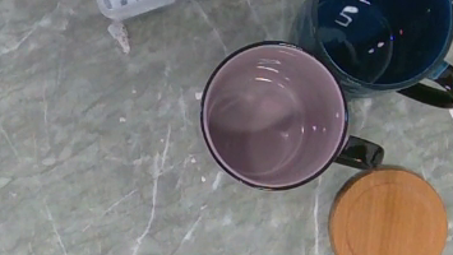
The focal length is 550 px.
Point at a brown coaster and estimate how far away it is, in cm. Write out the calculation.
Location: (388, 213)
Opposite edges: (338, 196), (439, 253)
Size in pixels = sqrt((439 - 338)**2 + (253 - 196)**2) = 116 px
Actual size ~ 9.1 cm
Distance from the camera = focal length * actual size / size in pixels = 550 * 9.1 / 116 = 43.1 cm
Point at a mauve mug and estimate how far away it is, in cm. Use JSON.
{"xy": [276, 112], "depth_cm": 41.0}
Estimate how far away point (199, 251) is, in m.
0.419
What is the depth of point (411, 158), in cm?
42.2
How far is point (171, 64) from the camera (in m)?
0.411
